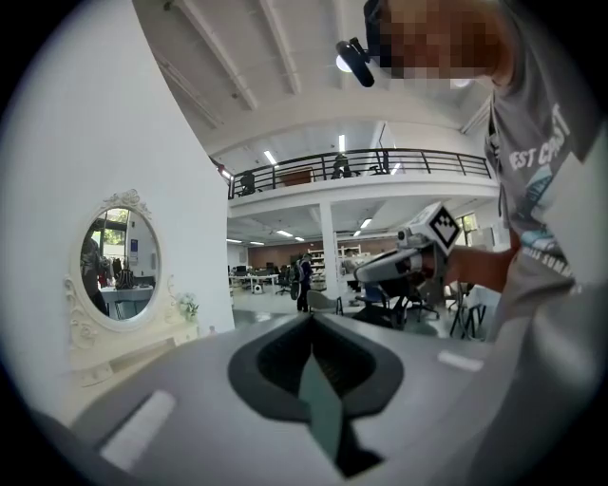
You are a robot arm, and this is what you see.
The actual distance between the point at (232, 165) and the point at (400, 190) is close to 6.08 metres.
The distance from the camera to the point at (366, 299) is 1.53 metres.
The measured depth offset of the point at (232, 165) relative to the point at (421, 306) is 2.97 metres.
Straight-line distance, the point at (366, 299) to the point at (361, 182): 2.45 metres.
